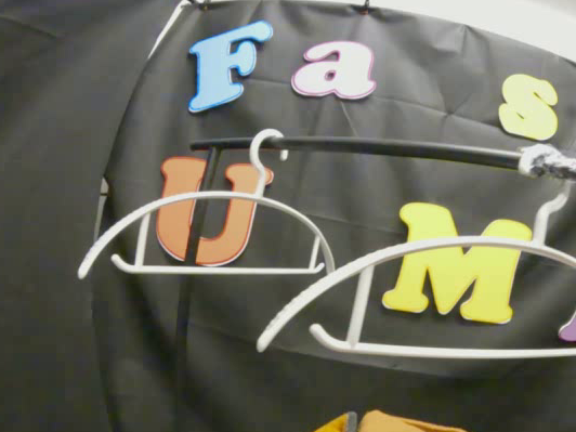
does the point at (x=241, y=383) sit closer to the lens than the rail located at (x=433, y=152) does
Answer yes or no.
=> No.
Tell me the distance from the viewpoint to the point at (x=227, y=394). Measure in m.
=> About 0.765 m.
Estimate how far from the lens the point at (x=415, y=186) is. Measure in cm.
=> About 75.4 cm.
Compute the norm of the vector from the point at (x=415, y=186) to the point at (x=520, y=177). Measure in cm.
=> About 26.2 cm.
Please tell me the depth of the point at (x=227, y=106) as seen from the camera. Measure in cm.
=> About 92.4 cm.
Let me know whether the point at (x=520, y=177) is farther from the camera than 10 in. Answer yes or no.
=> Yes.
